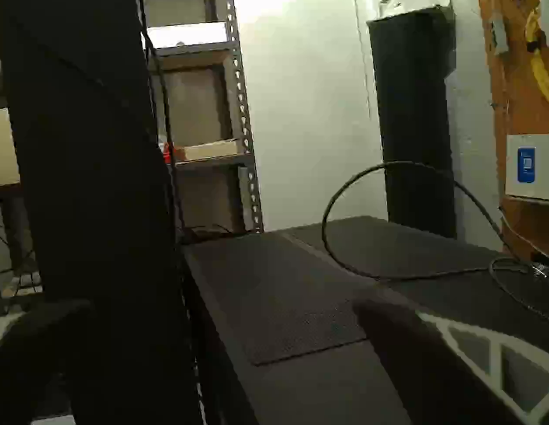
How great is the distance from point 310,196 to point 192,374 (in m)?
1.429

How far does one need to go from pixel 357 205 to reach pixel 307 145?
14.01 inches

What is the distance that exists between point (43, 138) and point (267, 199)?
142.8 centimetres

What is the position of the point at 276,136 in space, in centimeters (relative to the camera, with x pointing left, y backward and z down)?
(-1.5, -177.1, -31.5)

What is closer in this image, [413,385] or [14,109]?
[413,385]

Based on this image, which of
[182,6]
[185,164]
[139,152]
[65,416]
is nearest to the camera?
[139,152]

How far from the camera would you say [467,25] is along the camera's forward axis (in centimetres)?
155.0

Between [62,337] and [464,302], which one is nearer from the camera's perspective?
[62,337]

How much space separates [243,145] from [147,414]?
1.087m

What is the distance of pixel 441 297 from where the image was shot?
1.257 ft

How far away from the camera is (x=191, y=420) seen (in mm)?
474

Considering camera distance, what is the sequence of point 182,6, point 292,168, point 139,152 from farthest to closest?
point 292,168
point 182,6
point 139,152

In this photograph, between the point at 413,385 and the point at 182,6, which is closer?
the point at 413,385

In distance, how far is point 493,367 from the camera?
77 mm

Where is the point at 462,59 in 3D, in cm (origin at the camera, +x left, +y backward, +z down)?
(-72.9, -161.2, -58.2)

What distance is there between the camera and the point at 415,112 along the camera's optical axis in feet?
5.496

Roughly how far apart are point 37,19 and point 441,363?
43.3 centimetres

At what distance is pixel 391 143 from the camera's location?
1.759 metres

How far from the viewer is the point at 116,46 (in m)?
0.386

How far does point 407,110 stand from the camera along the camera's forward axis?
5.528 feet

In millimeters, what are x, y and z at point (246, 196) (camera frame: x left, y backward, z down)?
(94, -1546, -58)

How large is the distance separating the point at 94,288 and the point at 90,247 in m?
0.044

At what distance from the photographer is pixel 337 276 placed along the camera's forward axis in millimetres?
465
